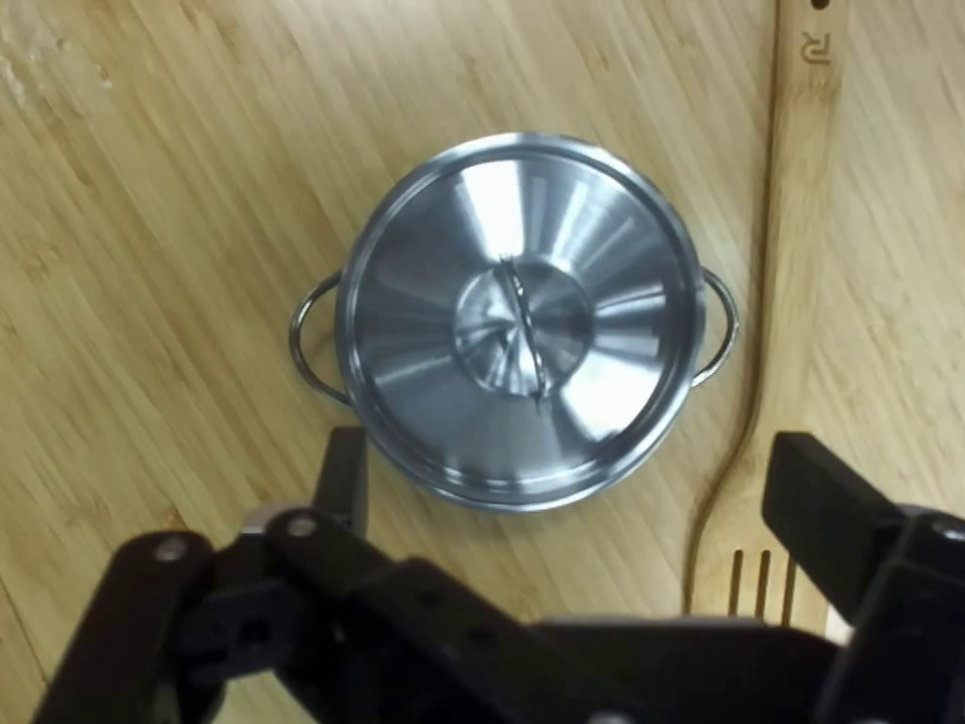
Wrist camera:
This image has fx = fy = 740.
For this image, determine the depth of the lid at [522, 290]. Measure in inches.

9.1 in, roughly.

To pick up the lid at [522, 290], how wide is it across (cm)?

About 11.8 cm, judging by the image.

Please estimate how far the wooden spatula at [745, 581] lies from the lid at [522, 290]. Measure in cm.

Somewhere around 17.6 cm.

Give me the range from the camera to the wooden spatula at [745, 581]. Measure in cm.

Approximately 31.4 cm.

